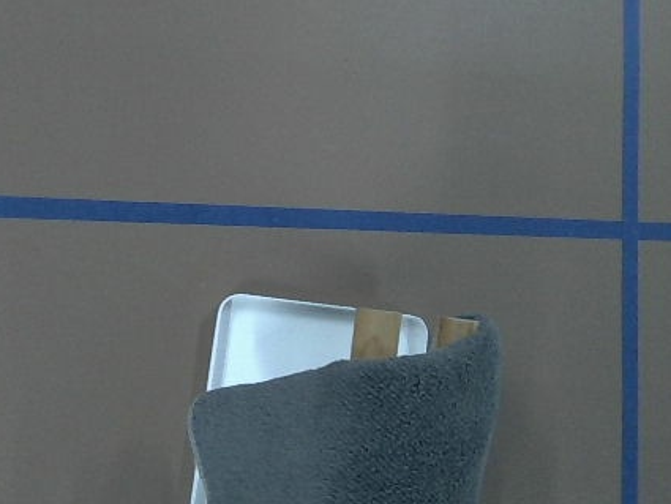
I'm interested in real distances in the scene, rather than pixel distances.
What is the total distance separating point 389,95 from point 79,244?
0.564 ft

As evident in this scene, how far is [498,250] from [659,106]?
12.8 centimetres

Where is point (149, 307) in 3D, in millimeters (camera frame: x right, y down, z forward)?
(-89, 26, 345)

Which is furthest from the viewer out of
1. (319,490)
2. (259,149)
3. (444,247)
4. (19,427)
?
(444,247)

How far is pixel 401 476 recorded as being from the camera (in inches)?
9.32

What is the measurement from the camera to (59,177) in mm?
336

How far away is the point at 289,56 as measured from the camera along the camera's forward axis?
36.8cm

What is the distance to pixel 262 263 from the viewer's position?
360mm

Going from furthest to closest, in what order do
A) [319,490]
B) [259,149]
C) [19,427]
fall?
[259,149] > [19,427] > [319,490]

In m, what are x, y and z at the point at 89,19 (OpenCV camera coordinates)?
(-0.117, -0.110, 0.343)

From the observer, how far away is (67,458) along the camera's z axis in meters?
0.33

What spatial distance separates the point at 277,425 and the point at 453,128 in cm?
20.3

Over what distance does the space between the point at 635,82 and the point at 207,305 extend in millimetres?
267

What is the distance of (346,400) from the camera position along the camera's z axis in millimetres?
235

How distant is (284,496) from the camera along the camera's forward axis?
248 mm

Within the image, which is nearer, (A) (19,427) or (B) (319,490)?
(B) (319,490)

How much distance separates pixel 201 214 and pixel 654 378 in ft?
0.86

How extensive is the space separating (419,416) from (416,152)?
0.591 feet

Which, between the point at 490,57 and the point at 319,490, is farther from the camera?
the point at 490,57

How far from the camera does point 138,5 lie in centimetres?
34.9

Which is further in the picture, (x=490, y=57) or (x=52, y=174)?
(x=490, y=57)

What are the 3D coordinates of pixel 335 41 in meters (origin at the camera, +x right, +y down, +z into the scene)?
(0.000, -0.107, 0.375)

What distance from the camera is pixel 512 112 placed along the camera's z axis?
40.0 cm
